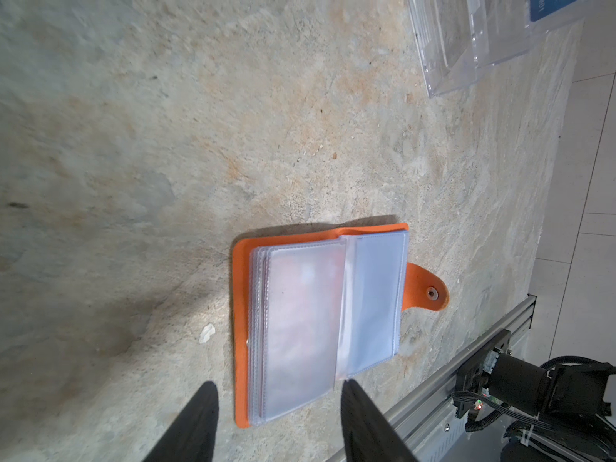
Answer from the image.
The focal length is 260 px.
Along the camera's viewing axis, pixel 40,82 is 7.3 cm out.
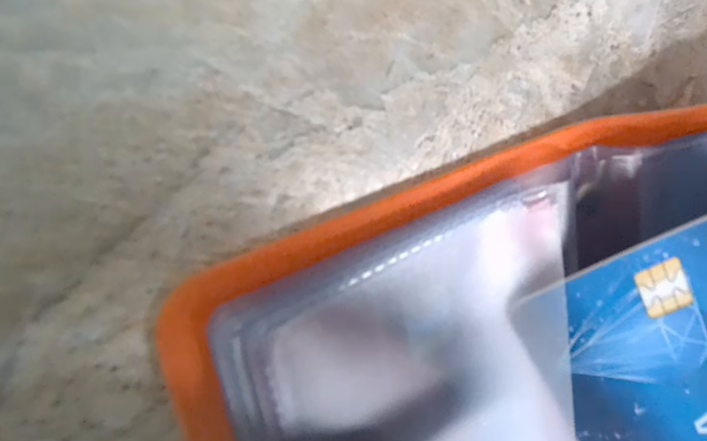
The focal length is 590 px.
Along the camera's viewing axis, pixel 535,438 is 11.4 cm out.
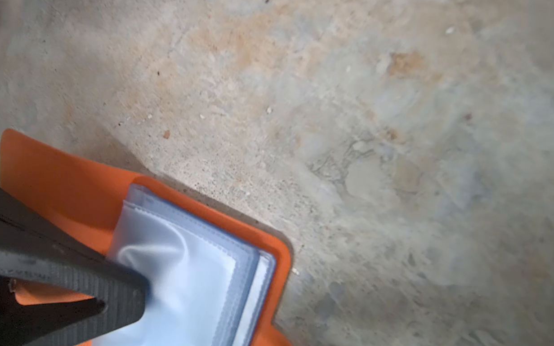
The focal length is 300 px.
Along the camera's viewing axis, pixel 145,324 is 11.5 cm out.
